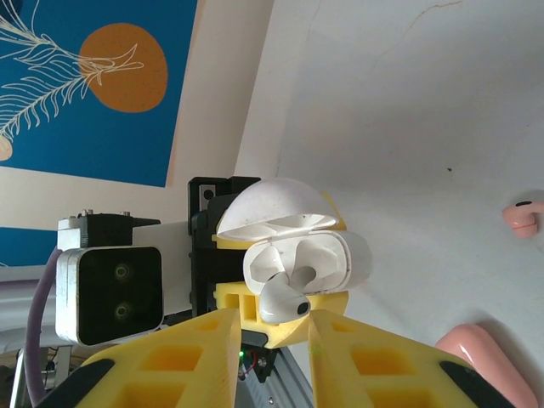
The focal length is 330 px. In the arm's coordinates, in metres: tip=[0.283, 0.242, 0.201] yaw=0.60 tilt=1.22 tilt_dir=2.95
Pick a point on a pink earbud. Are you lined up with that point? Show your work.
Pink earbud: at (518, 216)
Spot straight below the gripper: right of the picture
Gap right in the picture ≈ -0.017 m
Gap up in the picture ≈ 0.055 m
Picture right, in the arm's axes = (cos(yaw), sin(yaw)) = (cos(0.60), sin(0.60)) = (0.825, 0.565)
Picture up, in the arm's axes = (-sin(yaw), cos(yaw)) = (-0.565, 0.825)
Move = gap right · picture right + gap up · picture up = -0.017 · (0.825, 0.565) + 0.055 · (-0.565, 0.825) = (-0.045, 0.036) m
Target = tip + move = (0.283, 0.242) + (-0.045, 0.036) = (0.238, 0.278) m
Length of the move = √((-0.045)² + 0.036²) = 0.058 m
Lined up (within 0.02 m)? 0.058 ≥ 0.02, so no
